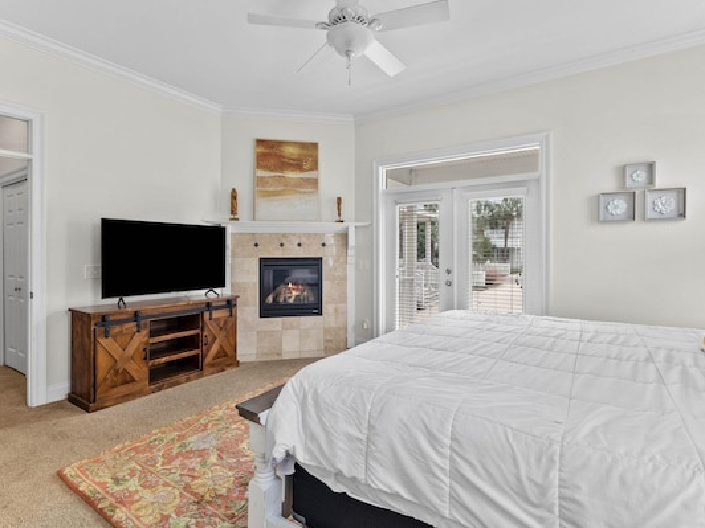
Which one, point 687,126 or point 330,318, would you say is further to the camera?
point 330,318

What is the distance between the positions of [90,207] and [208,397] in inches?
78.4

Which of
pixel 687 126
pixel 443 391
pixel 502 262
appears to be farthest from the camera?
pixel 502 262

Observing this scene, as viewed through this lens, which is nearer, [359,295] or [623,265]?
[623,265]

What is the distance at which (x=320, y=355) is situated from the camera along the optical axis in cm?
478

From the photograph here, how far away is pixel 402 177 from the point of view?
15.6 ft

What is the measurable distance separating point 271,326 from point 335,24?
10.7 feet

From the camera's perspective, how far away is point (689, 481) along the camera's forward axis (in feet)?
2.95

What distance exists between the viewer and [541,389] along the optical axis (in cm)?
136

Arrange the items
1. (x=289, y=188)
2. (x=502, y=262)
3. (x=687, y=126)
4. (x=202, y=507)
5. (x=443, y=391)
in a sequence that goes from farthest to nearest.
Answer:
1. (x=289, y=188)
2. (x=502, y=262)
3. (x=687, y=126)
4. (x=202, y=507)
5. (x=443, y=391)

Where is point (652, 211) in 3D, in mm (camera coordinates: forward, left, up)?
(3103, -2428, 429)

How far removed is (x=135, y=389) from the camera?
3.46 metres

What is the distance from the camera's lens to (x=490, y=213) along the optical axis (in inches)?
161

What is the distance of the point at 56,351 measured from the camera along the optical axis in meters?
3.42

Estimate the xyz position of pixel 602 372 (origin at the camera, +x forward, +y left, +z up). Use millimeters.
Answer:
(1540, -994, -431)

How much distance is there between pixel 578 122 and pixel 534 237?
3.59 feet

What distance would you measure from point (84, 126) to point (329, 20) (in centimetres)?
249

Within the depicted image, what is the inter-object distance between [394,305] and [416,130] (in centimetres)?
206

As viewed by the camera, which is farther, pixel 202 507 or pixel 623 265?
pixel 623 265

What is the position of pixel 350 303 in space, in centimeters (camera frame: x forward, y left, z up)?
(492, 1, -49)

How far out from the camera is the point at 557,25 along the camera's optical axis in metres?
2.89

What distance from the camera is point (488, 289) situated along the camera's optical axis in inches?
162

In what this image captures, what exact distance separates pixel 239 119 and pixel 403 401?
170 inches
